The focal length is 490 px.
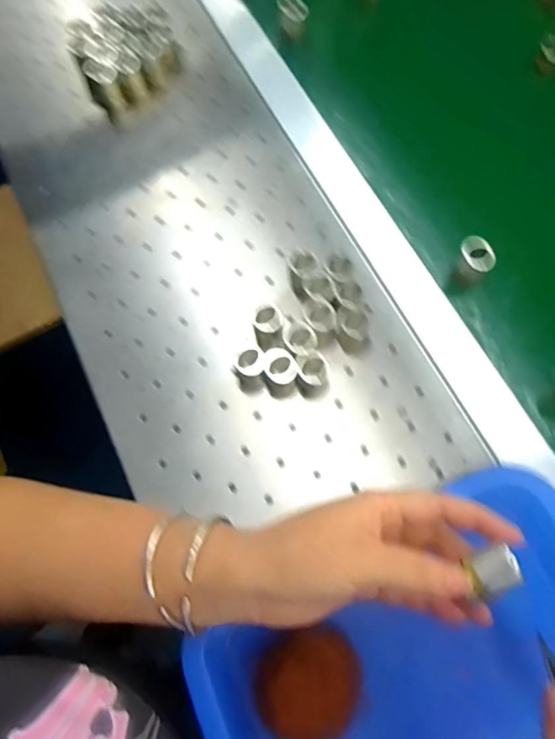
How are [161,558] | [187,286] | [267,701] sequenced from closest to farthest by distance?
[161,558] → [267,701] → [187,286]

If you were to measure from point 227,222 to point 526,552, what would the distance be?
0.337m

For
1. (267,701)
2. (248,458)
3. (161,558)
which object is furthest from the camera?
(248,458)

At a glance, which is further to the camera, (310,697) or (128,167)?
(128,167)

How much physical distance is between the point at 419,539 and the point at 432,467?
0.088 metres

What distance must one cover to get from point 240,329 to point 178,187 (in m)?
0.146

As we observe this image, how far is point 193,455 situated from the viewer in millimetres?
367

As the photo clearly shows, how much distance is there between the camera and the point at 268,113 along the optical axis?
45.5 centimetres

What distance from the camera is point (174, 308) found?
1.332ft

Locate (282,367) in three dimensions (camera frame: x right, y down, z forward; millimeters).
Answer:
(4, -1, 356)

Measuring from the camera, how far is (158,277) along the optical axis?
413 mm

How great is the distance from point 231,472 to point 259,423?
0.135 feet

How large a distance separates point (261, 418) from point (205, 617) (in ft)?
0.491

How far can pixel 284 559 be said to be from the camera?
24.5 cm

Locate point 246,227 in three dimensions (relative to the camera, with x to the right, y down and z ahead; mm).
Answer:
(-26, -122, 425)

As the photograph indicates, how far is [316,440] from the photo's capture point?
1.205 feet

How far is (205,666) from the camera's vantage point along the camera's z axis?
302mm

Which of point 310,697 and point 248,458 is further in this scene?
point 248,458

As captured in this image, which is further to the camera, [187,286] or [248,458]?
[187,286]

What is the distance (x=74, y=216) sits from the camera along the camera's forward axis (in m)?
0.442

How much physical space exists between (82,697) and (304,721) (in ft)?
0.458

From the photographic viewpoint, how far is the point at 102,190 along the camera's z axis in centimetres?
44.5

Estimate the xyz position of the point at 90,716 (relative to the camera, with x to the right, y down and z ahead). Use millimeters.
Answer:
(-86, 159, 227)
